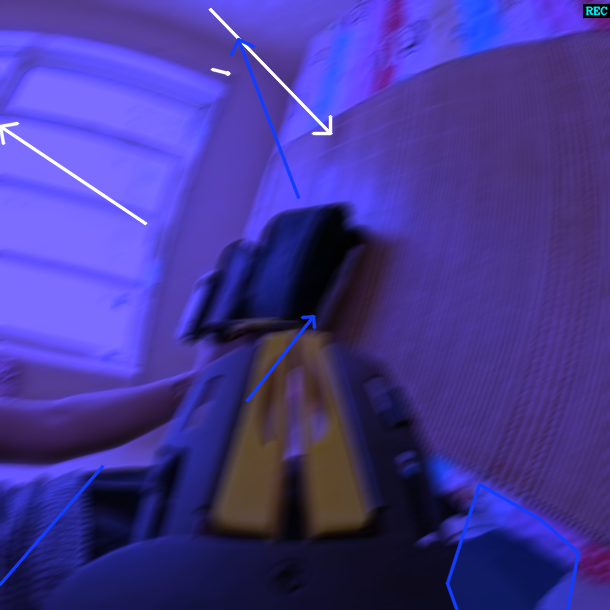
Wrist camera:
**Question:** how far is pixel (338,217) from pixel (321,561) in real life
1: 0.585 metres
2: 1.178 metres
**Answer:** 1

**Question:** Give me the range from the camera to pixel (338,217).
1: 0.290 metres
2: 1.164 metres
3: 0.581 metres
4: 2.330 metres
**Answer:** 3

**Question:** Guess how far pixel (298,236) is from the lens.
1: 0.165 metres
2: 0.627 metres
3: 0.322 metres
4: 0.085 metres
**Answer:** 2

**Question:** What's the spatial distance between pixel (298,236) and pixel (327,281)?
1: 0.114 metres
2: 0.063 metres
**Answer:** 1

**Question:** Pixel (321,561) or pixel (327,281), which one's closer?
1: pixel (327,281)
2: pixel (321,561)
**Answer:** 2

